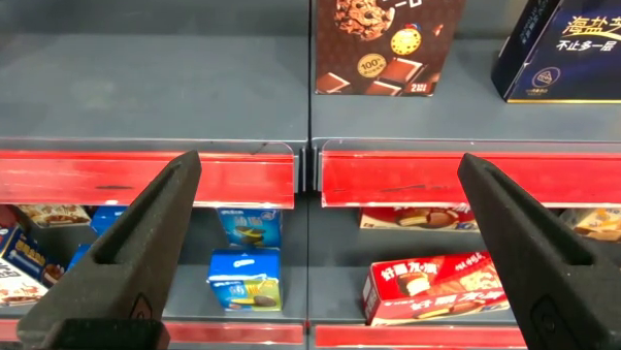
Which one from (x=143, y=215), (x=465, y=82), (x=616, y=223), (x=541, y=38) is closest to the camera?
(x=143, y=215)

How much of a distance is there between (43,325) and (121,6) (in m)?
0.388

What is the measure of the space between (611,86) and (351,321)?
47.6 centimetres

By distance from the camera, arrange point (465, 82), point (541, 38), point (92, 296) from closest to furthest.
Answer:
point (92, 296), point (541, 38), point (465, 82)

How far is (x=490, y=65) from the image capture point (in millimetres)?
291

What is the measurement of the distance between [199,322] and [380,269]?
1.029ft

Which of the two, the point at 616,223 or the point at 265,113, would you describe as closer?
the point at 265,113

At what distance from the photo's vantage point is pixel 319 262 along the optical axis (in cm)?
63.2

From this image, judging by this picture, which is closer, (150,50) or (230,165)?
(230,165)

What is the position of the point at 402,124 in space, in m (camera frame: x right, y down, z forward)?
(0.068, -0.037, 0.248)

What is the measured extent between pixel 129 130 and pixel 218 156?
0.227ft

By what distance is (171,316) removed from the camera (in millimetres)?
551

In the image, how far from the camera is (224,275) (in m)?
0.481

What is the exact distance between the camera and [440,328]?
0.566 meters

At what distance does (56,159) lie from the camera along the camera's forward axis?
22.7 cm

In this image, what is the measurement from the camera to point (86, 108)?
0.254 meters

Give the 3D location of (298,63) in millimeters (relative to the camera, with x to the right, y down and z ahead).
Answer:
(-10, -97, 291)

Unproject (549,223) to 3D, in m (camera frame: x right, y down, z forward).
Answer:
(0.062, 0.013, 0.088)

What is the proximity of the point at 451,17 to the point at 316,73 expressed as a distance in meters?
0.097

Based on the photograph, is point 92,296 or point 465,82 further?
point 465,82

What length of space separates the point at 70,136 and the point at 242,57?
5.80 inches

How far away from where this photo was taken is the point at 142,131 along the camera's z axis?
240 millimetres

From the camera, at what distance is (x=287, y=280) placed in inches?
24.16
